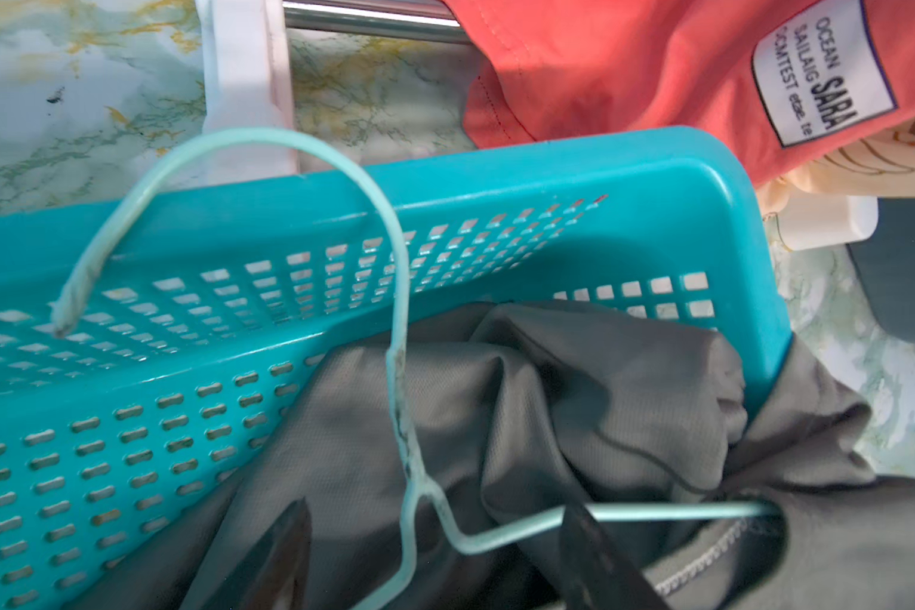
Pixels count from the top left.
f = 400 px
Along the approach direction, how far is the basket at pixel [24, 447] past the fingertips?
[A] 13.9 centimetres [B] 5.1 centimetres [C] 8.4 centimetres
[B]
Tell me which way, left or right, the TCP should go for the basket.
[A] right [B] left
[B]
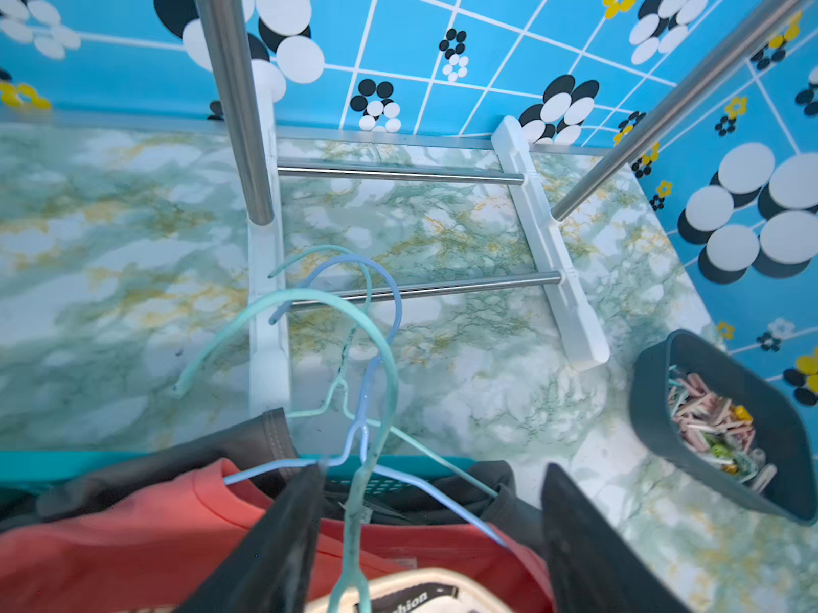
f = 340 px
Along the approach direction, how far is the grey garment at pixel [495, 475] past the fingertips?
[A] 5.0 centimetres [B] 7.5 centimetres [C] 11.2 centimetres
[C]
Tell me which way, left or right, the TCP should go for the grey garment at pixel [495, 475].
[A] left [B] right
[B]
